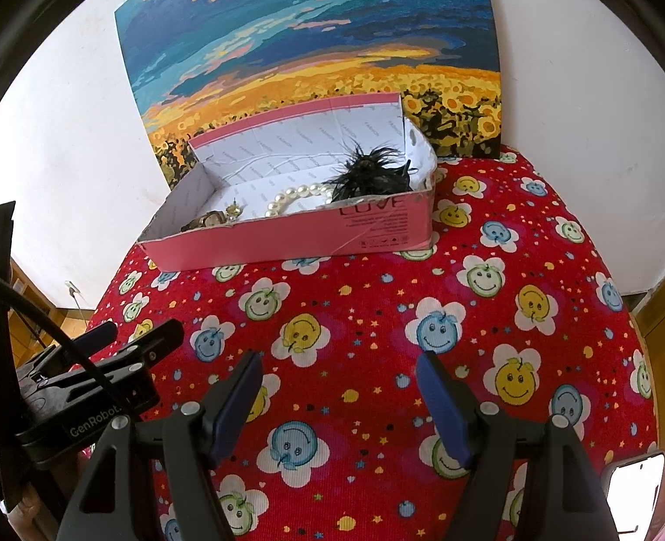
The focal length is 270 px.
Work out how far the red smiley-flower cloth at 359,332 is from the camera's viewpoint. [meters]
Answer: 0.164 meters, roughly.
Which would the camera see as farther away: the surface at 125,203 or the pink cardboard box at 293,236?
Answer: The surface at 125,203, I'd say.
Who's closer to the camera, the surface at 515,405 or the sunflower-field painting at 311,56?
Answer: The surface at 515,405.
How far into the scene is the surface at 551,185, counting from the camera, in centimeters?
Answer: The surface at 551,185 sits about 31.9 centimeters away.
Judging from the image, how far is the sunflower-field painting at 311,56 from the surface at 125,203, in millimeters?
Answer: The distance is about 518 millimeters.
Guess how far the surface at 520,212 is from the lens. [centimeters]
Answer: Estimated at 20.3 centimeters.
